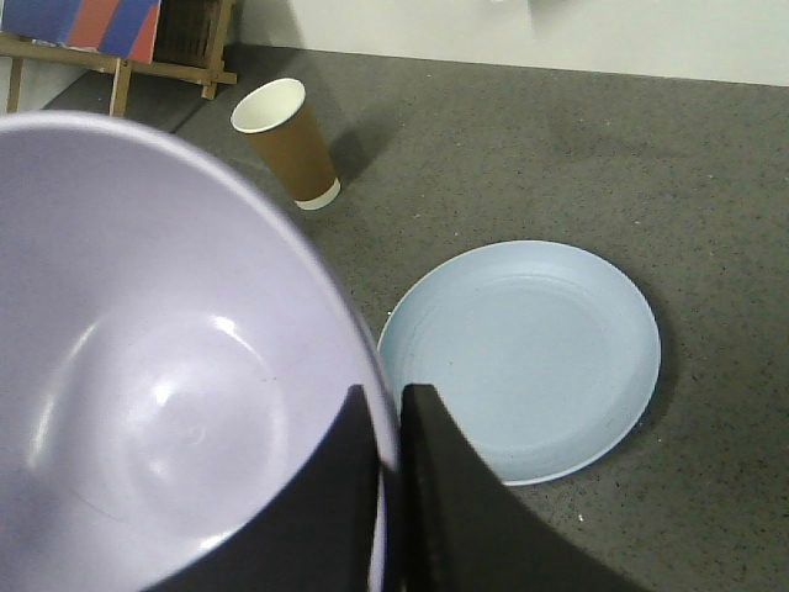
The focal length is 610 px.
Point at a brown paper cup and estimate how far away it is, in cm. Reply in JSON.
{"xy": [287, 143], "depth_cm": 65.3}
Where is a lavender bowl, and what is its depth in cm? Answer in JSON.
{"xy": [162, 369], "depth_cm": 16.2}
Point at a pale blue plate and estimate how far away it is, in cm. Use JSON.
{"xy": [522, 359], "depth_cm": 49.9}
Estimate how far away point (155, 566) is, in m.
0.152
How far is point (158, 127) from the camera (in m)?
1.009
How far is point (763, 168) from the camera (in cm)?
55.7
